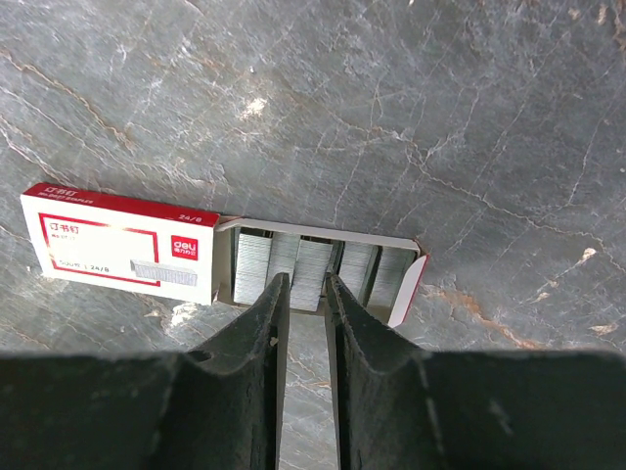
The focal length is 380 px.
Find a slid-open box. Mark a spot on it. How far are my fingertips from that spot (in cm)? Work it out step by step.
Where the fingertips would meet: pixel (305, 282), depth ≈ 14.9 cm
Slid-open box: pixel (192, 255), depth ≈ 14.2 cm
Ahead = object depth - fingertip depth = 14.2 - 14.9 = -0.7 cm
Right of the fingertips ≈ -4.2 cm
Down from the fingertips ≈ -1.1 cm
Total distance = √(ahead² + right² + down²) = √((-0.7)² + (-4.2)² + (-1.1)²) = 4.4 cm
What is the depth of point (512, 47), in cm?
10.8
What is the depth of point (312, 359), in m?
0.194
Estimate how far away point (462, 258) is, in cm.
15.2
